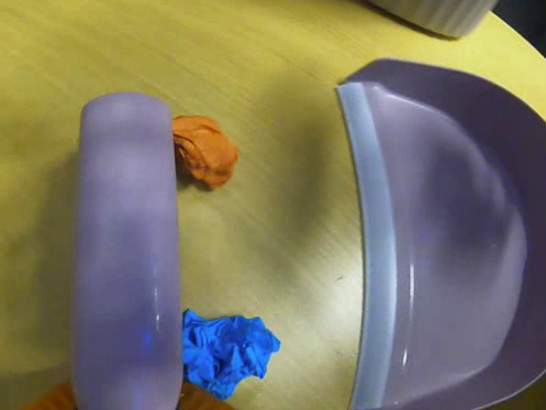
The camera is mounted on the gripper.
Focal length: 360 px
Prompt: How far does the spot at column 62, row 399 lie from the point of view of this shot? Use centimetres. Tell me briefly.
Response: Around 9.2 cm.

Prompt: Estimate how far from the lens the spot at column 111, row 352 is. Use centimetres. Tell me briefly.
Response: Looks like 8.8 cm.

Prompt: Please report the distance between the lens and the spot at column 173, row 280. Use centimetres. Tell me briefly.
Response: Roughly 11.0 cm from the viewpoint.

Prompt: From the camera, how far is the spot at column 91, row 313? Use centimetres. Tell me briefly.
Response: That's 9.2 cm.

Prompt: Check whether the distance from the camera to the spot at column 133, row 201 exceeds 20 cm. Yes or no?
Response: no

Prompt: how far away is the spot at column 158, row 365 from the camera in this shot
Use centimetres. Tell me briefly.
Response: Looks like 9.4 cm.

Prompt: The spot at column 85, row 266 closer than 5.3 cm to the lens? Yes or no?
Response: no

